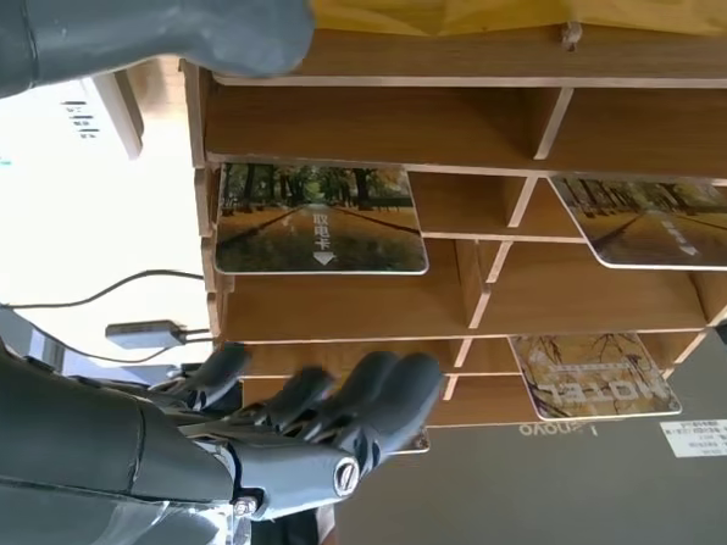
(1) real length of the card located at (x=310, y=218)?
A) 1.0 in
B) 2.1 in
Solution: B)
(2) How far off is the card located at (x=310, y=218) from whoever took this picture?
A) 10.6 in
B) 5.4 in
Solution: B)
